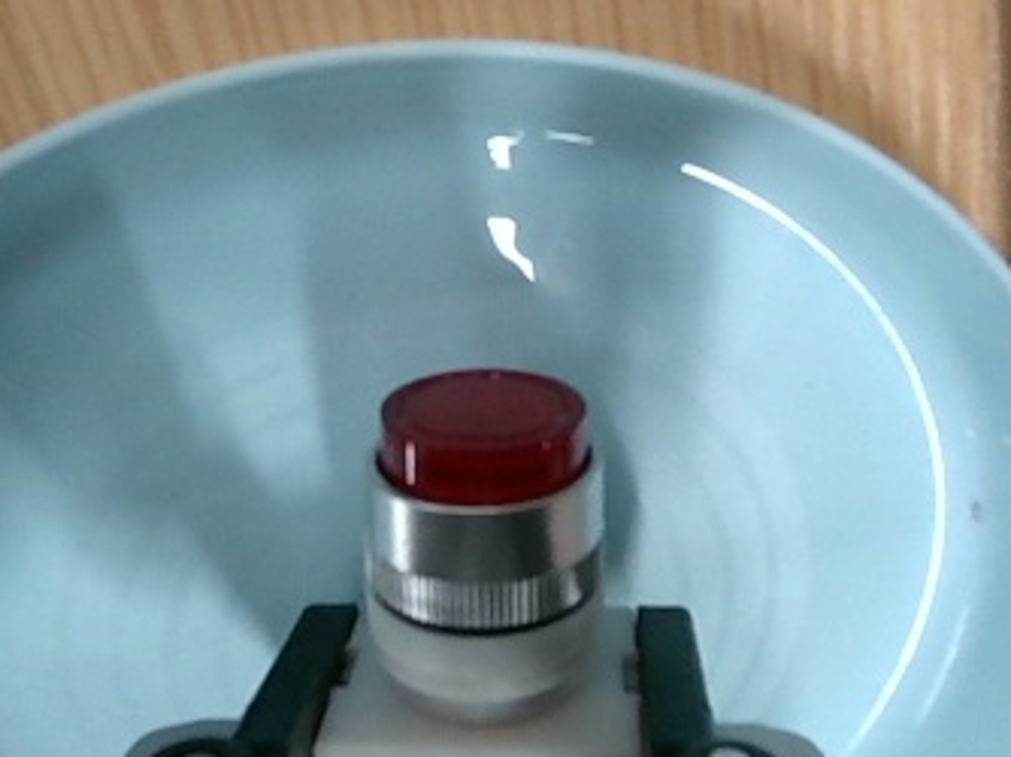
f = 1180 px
Tell me how wide the red button located at column 473, row 437 is.
=> It's about 0.022 metres across.
Guess how far the red button located at column 473, row 437 is from the lens.
=> Roughly 0.125 metres from the viewpoint.
What's the distance from my viewpoint to the plate located at column 16, row 501?
=> I'd say 0.150 metres.
